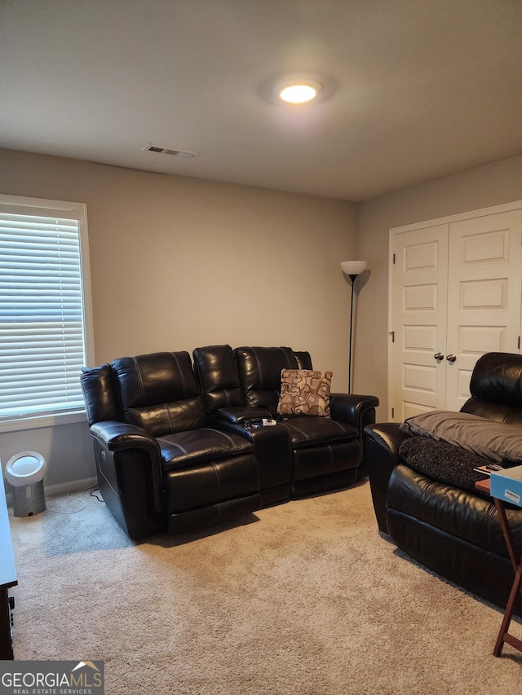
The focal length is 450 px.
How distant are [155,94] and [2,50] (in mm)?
717

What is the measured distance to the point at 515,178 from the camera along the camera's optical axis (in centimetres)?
354

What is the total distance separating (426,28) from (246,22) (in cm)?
76

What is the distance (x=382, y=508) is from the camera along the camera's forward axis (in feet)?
8.65

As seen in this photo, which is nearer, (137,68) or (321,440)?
(137,68)

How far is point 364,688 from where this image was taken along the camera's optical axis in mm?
1613

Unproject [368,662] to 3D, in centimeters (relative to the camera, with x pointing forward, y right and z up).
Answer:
(174, 41, -120)

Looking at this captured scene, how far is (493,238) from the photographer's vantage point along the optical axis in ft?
12.2

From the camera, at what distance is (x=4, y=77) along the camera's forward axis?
7.37 ft

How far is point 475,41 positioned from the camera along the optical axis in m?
2.00

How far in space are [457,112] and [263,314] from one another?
7.76 ft

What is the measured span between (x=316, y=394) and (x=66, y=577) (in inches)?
88.0

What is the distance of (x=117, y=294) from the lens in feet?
12.2

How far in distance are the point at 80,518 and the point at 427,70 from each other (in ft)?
11.0

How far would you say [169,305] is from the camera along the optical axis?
3951 millimetres

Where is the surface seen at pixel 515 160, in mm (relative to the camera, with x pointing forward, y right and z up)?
(3531, 1975, 1452)

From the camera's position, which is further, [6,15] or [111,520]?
[111,520]

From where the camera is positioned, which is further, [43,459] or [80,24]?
[43,459]

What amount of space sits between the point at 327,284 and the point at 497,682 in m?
3.77

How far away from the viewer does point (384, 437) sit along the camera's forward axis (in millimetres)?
2604

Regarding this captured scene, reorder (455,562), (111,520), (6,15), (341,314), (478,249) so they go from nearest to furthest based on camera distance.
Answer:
(6,15), (455,562), (111,520), (478,249), (341,314)

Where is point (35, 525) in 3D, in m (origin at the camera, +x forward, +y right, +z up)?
(2.96, -1.47, -1.16)

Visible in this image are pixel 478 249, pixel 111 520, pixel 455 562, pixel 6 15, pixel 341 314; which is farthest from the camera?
pixel 341 314
